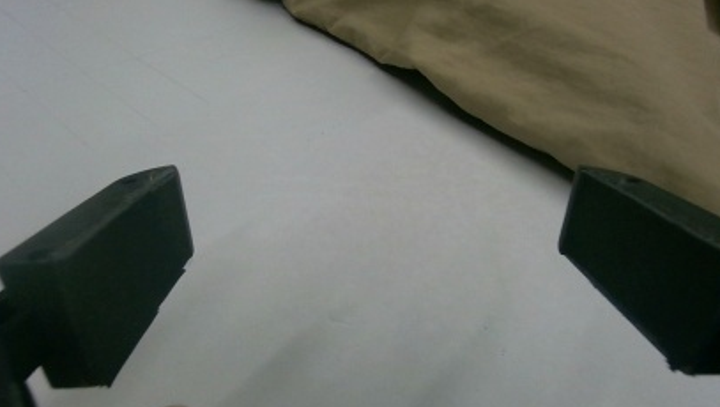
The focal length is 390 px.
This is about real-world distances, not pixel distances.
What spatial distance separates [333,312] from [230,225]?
0.181 feet

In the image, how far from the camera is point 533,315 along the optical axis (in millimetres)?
140

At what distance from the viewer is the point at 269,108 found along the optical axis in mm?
212

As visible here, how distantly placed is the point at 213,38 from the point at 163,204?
22.6 centimetres

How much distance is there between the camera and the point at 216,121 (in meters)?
0.198

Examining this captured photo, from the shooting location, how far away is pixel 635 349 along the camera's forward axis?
0.135 m

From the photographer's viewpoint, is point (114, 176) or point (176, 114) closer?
point (114, 176)

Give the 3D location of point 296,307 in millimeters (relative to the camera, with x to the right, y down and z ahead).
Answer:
(-22, 35, 131)

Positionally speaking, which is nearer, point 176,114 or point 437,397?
point 437,397

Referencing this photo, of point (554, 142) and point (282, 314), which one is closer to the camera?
point (282, 314)

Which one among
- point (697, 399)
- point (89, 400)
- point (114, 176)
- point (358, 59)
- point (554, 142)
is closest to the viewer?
point (89, 400)

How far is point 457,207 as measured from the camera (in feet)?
0.572

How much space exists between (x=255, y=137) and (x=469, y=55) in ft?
0.446

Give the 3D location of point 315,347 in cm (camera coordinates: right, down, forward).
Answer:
(-1.4, 4.6, 12.2)

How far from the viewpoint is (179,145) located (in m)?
0.182

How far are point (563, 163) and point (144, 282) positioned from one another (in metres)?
0.197

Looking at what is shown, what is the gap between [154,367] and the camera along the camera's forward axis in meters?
0.113

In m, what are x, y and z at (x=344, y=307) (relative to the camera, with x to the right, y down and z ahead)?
(-0.006, 0.036, 0.133)

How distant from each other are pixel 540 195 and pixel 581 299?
0.057 meters

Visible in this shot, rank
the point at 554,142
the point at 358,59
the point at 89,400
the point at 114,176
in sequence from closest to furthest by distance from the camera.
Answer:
the point at 89,400 < the point at 114,176 < the point at 554,142 < the point at 358,59

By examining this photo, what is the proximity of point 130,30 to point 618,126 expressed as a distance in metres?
0.301

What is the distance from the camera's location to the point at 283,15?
30.4 cm

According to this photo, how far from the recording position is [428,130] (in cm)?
21.5
